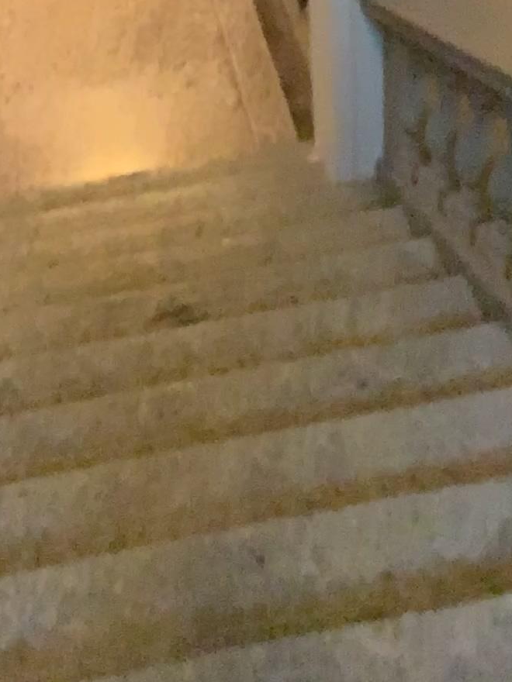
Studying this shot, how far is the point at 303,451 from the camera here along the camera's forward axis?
284 cm

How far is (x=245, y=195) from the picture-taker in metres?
4.76

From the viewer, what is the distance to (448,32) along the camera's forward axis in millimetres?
3073

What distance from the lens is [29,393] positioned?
3337 millimetres

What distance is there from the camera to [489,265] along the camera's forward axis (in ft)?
11.6

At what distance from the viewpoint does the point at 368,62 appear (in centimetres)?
410

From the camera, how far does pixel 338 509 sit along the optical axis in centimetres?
257

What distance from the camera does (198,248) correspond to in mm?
4279

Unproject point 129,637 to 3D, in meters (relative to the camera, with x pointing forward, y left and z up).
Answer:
(2.31, 0.23, -0.54)

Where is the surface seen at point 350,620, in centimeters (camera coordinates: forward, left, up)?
(224, -17, -49)

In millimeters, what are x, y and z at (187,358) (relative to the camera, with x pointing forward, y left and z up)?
(3413, 189, -46)

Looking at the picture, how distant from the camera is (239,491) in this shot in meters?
2.72
